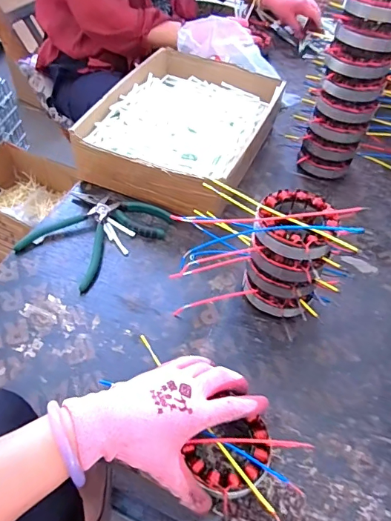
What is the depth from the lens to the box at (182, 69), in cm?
71.2
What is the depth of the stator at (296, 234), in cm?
46.7
